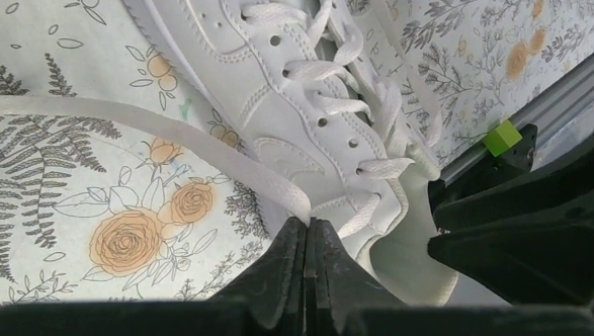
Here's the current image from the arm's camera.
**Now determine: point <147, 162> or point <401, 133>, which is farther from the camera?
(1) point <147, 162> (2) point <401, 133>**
(1)

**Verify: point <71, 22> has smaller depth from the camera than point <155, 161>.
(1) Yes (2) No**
(1)

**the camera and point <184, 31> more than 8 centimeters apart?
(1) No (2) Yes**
(2)

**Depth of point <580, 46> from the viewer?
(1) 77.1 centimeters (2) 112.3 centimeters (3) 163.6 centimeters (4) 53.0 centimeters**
(4)

